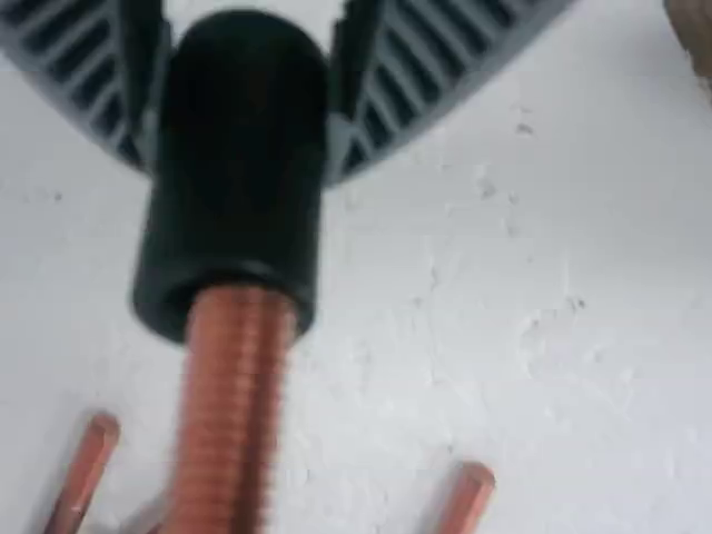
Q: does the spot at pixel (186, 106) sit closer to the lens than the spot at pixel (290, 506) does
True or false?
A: True
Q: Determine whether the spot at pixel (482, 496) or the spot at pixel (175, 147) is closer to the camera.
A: The spot at pixel (175, 147)
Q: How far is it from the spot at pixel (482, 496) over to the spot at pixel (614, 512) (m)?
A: Approx. 0.053 m
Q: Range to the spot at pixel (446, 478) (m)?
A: Approx. 0.214 m
